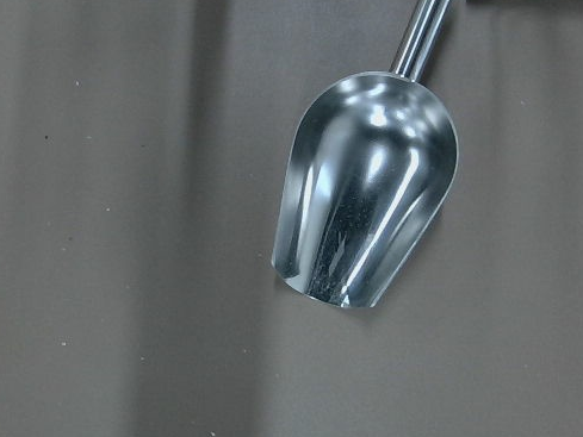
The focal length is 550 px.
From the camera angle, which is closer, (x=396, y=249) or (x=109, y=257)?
(x=396, y=249)

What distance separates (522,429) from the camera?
350 millimetres

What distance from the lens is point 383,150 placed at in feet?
1.095

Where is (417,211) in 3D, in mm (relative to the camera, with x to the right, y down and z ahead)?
(76, -4, 333)

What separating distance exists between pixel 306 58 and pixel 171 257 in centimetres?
16.2

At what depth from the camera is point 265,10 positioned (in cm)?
37.2

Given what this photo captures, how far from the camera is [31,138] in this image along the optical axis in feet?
1.237

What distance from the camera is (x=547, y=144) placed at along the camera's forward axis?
35.6cm

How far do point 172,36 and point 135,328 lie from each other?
20.0 cm

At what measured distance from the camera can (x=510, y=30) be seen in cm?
36.1

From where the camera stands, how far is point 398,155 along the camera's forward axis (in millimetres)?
333

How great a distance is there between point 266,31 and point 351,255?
0.530 ft

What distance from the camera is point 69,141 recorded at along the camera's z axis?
37.5cm

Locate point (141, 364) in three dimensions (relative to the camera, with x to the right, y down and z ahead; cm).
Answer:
(-10.0, 9.8, 36.5)

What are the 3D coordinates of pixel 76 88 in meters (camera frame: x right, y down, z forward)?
(-0.149, -0.090, 0.377)

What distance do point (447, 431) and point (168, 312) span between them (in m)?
0.194

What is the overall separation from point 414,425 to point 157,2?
329mm

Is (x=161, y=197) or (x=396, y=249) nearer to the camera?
(x=396, y=249)

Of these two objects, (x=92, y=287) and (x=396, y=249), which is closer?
(x=396, y=249)

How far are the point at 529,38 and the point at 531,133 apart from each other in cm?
6.3

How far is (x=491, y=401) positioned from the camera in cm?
35.1
